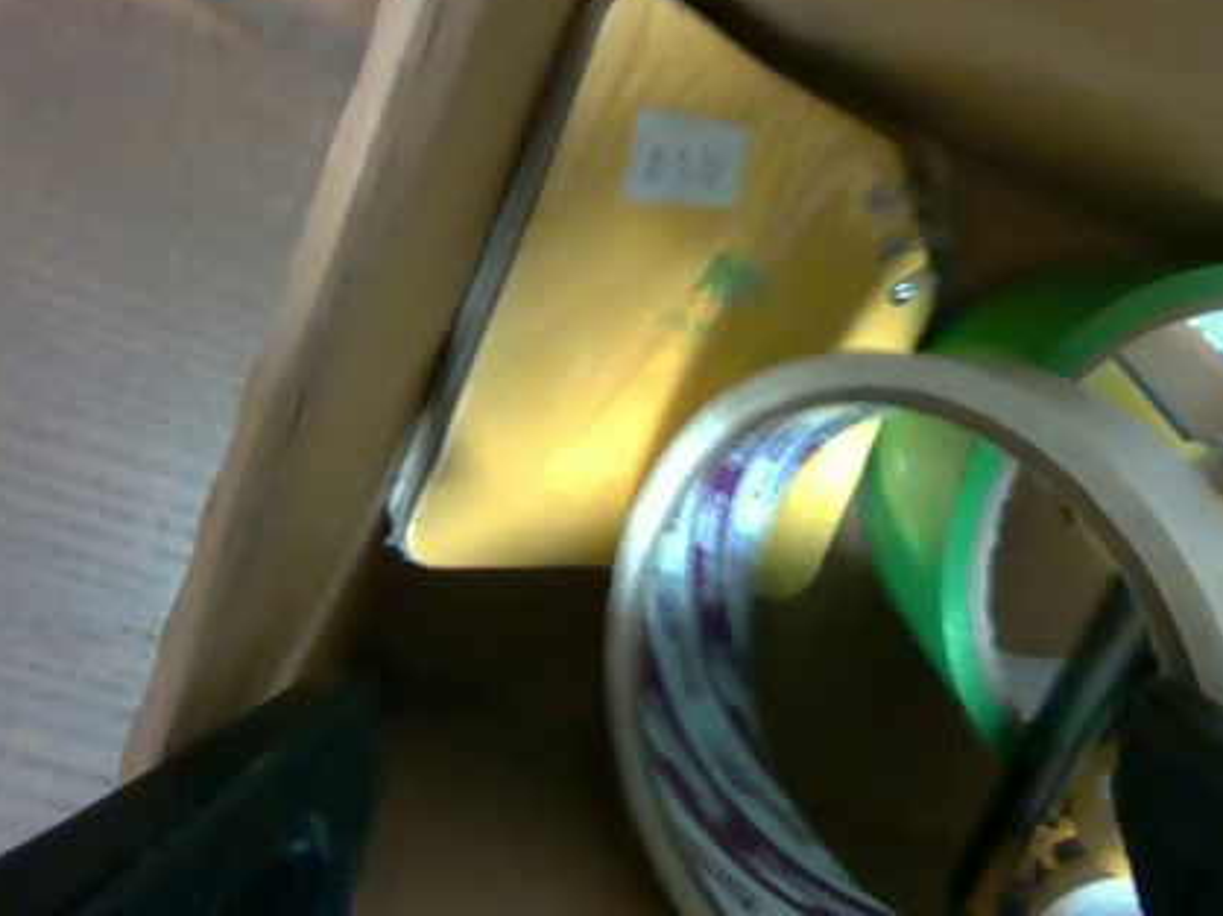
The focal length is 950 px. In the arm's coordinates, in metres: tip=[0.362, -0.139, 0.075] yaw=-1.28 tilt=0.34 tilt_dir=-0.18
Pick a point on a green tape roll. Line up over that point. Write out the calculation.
Green tape roll: at (1054, 326)
Spot straight below the gripper: (684, 577)
Gap right in the picture ≈ 0.055 m
Gap up in the picture ≈ 0.037 m
Picture right, in the arm's axes = (cos(yaw), sin(yaw)) = (cos(-1.28), sin(-1.28)) = (0.287, -0.958)
Picture up, in the arm's axes = (-sin(yaw), cos(yaw)) = (0.958, 0.287)
Move = gap right · picture right + gap up · picture up = 0.055 · (0.287, -0.958) + 0.037 · (0.958, 0.287) = (0.051, -0.042) m
Goal = tip + move = (0.362, -0.139) + (0.051, -0.042) = (0.413, -0.181) m
Distance to move = √(0.051² + (-0.042)²) = 0.066 m
Already lined up (within 0.02 m)? 0.066 ≥ 0.02, so no
